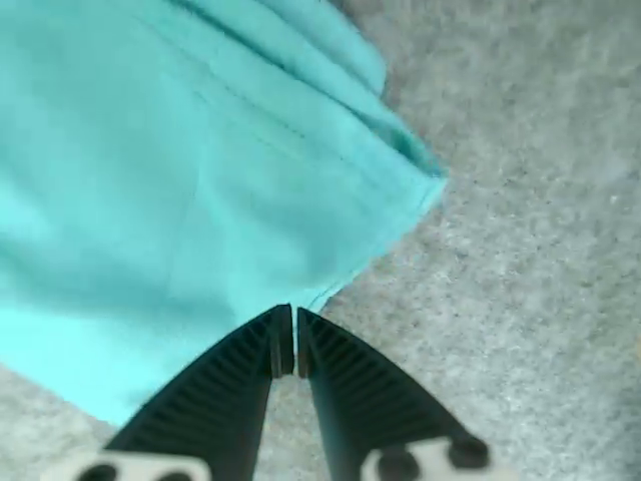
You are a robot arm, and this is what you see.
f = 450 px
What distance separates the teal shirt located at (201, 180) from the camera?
Maybe 5.8 in.
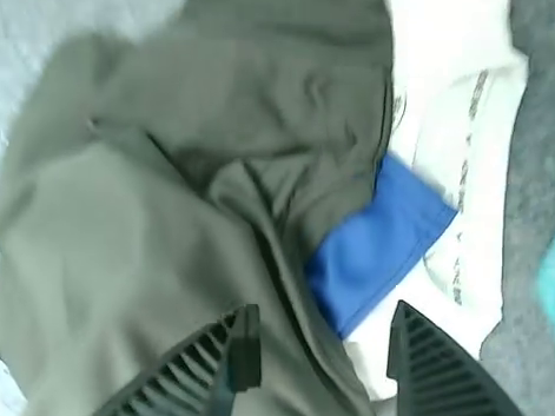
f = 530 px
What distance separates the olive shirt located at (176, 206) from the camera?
Maybe 9.7 in.
